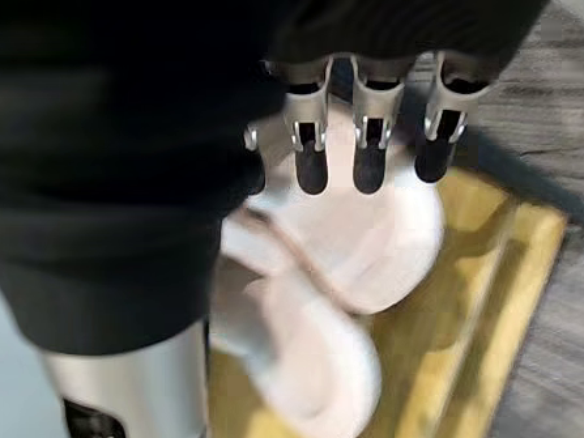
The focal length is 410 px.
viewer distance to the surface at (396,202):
22 cm
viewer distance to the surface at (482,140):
25 cm
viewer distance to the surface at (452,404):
54 cm
